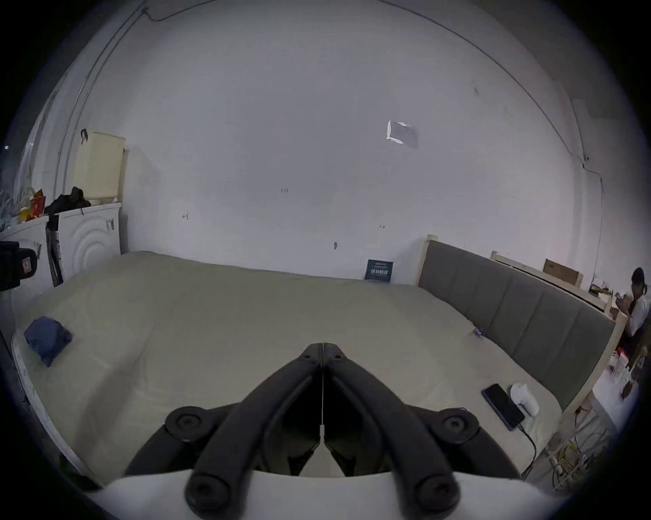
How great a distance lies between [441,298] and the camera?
893 millimetres

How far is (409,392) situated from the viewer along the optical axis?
36.5 cm

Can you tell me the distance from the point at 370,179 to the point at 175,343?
118.8cm

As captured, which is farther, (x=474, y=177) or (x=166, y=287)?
(x=474, y=177)

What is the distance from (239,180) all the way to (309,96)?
665 millimetres

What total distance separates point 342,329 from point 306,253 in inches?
24.36

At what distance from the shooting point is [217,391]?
30.0cm

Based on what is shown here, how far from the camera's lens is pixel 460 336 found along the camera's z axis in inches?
22.32

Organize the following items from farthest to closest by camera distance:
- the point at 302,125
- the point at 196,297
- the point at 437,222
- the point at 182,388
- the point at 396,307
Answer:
the point at 437,222
the point at 302,125
the point at 396,307
the point at 196,297
the point at 182,388

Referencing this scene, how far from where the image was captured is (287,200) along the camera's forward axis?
3.447 feet

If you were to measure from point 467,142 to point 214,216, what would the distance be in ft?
6.188

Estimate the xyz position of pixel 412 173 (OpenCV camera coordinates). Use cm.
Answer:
(56.0, -56.1, 107.6)

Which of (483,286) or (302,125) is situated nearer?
(483,286)

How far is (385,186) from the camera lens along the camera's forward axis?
3.561 feet

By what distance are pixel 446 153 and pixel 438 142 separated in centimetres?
9.5

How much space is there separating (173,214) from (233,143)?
604mm

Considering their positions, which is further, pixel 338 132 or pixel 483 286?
pixel 338 132

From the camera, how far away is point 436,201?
114.1cm

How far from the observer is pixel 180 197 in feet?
3.149

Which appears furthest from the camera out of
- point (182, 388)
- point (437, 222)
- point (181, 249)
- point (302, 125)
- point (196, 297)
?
point (437, 222)

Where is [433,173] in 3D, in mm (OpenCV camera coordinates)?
(732, -589, 1087)

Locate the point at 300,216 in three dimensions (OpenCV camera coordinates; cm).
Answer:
(-14.4, -25.3, 108.4)

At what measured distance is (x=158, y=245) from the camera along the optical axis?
1013 millimetres
